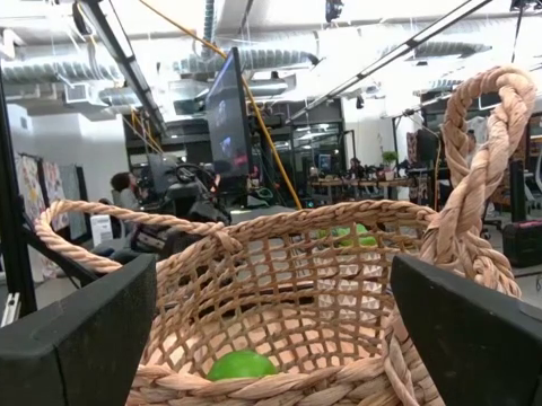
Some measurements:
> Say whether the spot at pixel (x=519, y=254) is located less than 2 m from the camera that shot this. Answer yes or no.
No
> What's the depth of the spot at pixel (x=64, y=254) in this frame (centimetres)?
I'd estimate 25.5 cm.
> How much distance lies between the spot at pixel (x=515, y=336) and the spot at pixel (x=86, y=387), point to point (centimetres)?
Best guess: 7.8 cm.
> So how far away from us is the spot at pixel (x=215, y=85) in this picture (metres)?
1.375 m from the camera.
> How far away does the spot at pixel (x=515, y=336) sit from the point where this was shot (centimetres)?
About 6.8 cm.
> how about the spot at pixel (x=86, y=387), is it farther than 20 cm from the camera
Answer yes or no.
No
